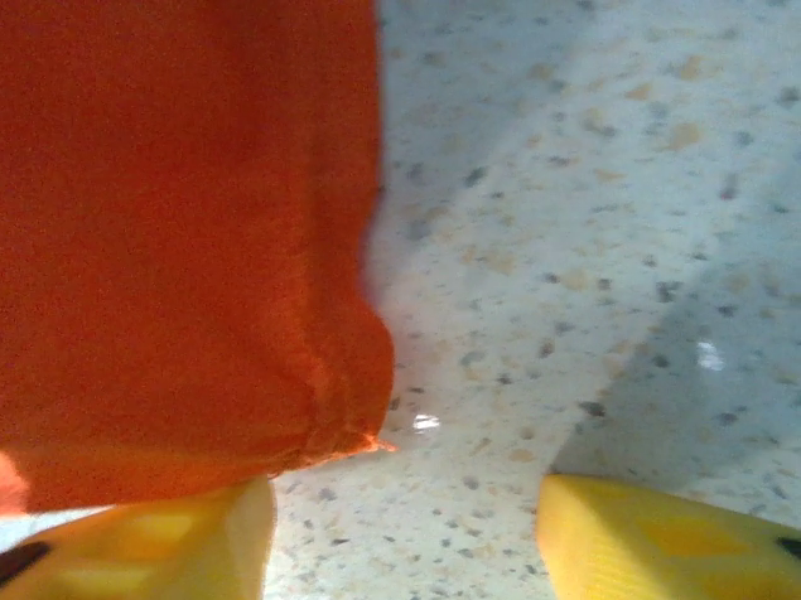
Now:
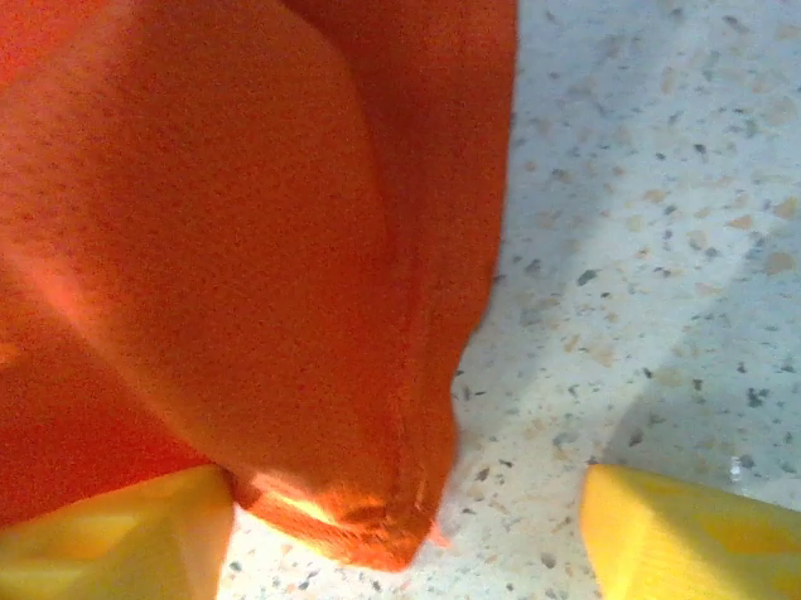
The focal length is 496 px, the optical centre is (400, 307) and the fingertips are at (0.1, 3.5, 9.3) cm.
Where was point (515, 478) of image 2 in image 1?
[430, 404]
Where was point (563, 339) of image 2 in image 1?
[458, 251]
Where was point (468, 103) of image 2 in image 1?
out of view
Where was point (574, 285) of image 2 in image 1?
[463, 188]
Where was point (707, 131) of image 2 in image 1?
out of view
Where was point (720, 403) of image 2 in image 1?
[631, 303]
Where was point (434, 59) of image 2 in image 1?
out of view
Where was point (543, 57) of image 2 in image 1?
out of view
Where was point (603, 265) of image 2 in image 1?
[492, 161]
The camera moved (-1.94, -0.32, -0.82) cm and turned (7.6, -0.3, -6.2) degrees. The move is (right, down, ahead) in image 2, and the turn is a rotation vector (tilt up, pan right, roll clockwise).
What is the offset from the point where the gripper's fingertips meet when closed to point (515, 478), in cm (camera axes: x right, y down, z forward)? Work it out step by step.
Match in image 1: (430, 404)
Lens distortion: small
Without the rotation = (430, 404) rotated by (-7.6, 0.3, 6.2) degrees = (419, 477)
Disparity in x = 419 - 515 = -96 px
Pixels from centre = 419 - 400 = 19 px
Depth = (focal length · move right - pixels from centre · move ahead) / disparity = (496 · (-1.94) - 19 · (-0.82)) / (-96) = (-962.24 - (-15.58)) / (-96) = -946.66 / (-96) = 9.9 cm
Right of the camera = (x - centre x) · depth / focal length = (515 - 400) · 9.9 / 496 = 2.3 cm
Down from the camera = (y - centre y) · depth / focal length = (478 - 307) · 9.9 / 496 = 3.4 cm
From the fingertips = (right, down, depth) - fingertips = (2.3, 3.4, 9.9) - (0.1, 3.5, 9.3) = (2.2, -0.1, 0.6) cm
If I closed now, would that point be between the fingertips? maybe
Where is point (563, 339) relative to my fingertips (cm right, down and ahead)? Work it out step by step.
Match in image 1: (458, 251)
Lens distortion: small
Without the rotation = (458, 251) rotated by (-7.6, 0.3, 6.2) degrees = (462, 324)
Disparity in x = 462 - 563 = -101 px
Pixels from centre = 462 - 400 = 62 px
Depth = (focal length · move right - pixels from centre · move ahead) / disparity = (496 · (-1.94) - 62 · (-0.82)) / (-101) = (-962.24 - (-50.84)) / (-101) = -911.4 / (-101) = 9.0 cm
Right of the camera = (x - centre x) · depth / focal length = (563 - 400) · 9.0 / 496 = 3.0 cm
Down from the camera = (y - centre y) · depth / focal length = (339 - 307) · 9.0 / 496 = 0.6 cm
From the fingertips = (right, down, depth) - fingertips = (3.0, 0.6, 9.0) - (0.1, 3.5, 9.3) = (2.9, -2.9, -0.3) cm
If I closed now, would that point be between the fingertips? no
